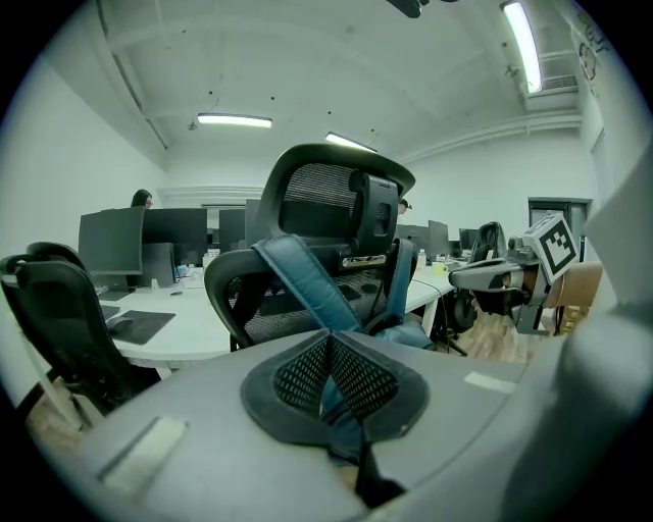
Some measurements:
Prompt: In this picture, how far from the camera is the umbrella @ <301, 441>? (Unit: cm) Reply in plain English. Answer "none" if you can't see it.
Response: none

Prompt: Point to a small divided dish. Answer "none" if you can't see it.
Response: none

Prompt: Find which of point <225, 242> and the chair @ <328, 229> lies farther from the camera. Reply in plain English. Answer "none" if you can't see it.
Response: Point <225, 242>.

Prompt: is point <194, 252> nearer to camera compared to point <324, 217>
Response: no

